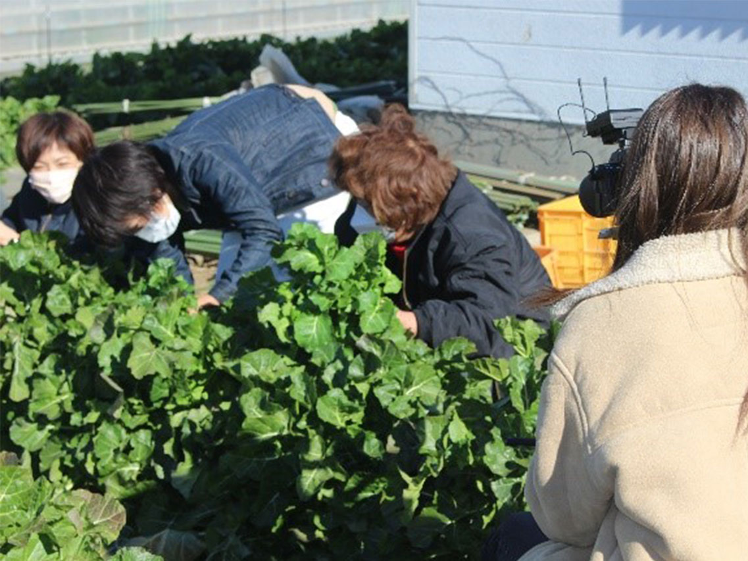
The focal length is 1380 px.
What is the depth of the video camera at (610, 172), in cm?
264.8
